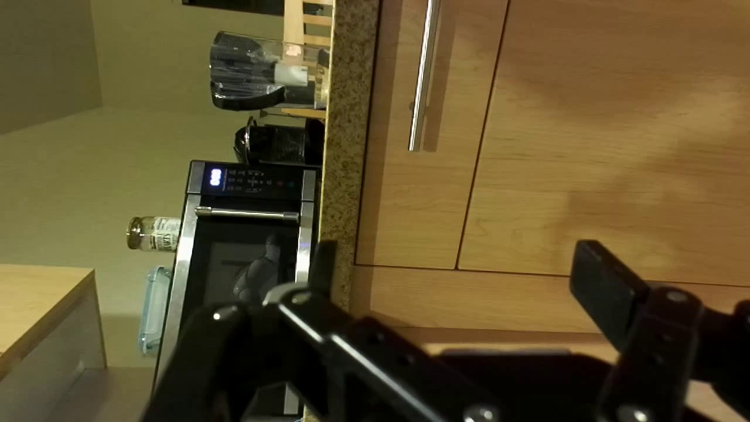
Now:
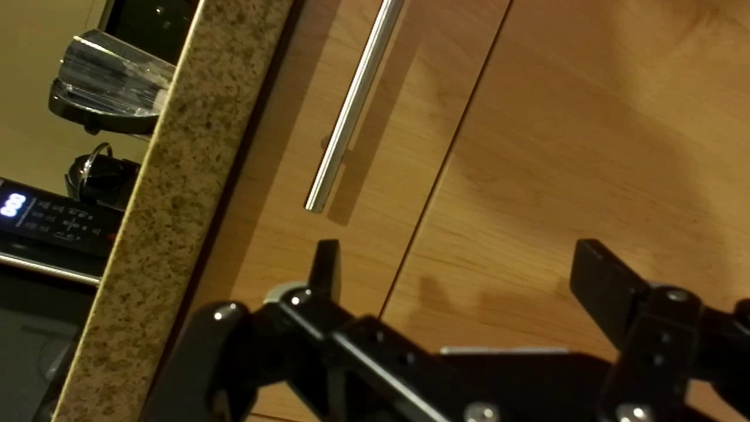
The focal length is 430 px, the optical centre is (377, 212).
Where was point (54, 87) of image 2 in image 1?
[212, 88]
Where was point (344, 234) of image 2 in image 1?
[436, 157]
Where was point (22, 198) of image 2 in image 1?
[219, 171]
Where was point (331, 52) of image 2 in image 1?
[403, 51]
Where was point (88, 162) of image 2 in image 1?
[246, 134]
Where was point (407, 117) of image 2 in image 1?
[459, 74]
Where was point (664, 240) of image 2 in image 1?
[681, 102]
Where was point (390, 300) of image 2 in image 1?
[473, 190]
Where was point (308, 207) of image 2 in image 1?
[411, 149]
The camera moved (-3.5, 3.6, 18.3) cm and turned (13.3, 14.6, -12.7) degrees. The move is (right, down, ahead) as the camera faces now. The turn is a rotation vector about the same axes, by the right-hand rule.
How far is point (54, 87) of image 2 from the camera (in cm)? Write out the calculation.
In image 1: (212, 88)
Lens distortion: small
With the camera's turn undone = (212, 88) rotated by (-13.3, -14.6, 12.7) degrees = (108, 133)
Disparity in x = 108 - 54 = 54 px
Pixels from centre = 108 - 377 = -269 px
Depth = (focal length * move right - pixels from centre * move ahead) / disparity = (430 * (-3.5) - (-269) * 18.3) / 54 = (-1505 - (-4922.7)) / 54 = 3417.7 / 54 = 63.3 cm
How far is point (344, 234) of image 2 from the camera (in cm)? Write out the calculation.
In image 1: (436, 157)
Lens distortion: small
With the camera's turn undone = (436, 157) rotated by (-13.3, -14.6, 12.7) degrees = (326, 259)
Disparity in y = 259 - 234 = 25 px
Pixels from centre = 259 - 212 = 47 px
Depth = (focal length * move down - pixels from centre * move ahead) / disparity = (430 * 3.6 - 47 * 18.3) / 25 = (1548 - 860.1) / 25 = 687.9 / 25 = 27.5 cm
